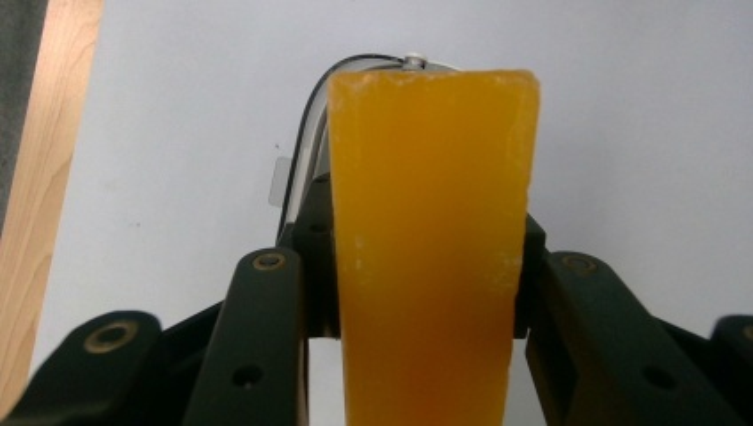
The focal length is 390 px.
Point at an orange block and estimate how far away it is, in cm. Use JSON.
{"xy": [430, 240], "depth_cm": 7.3}
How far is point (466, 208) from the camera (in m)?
0.07
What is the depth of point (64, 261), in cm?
24.2
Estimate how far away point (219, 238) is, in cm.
22.8
